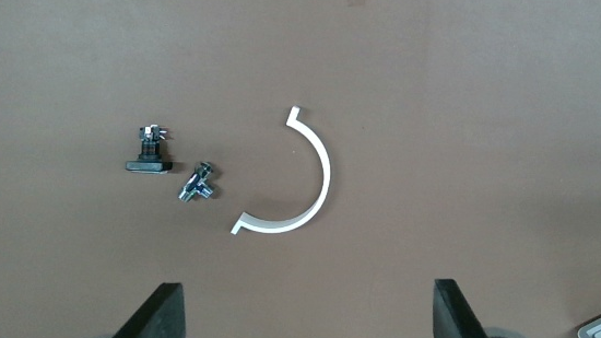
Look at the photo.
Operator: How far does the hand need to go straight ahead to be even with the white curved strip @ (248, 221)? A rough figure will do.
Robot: It's 16 inches.
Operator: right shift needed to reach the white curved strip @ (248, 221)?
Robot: No
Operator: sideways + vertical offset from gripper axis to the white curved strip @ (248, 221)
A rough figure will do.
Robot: The gripper should go 4 inches left and 4 inches down.
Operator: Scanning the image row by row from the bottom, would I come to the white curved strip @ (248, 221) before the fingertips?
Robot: No.
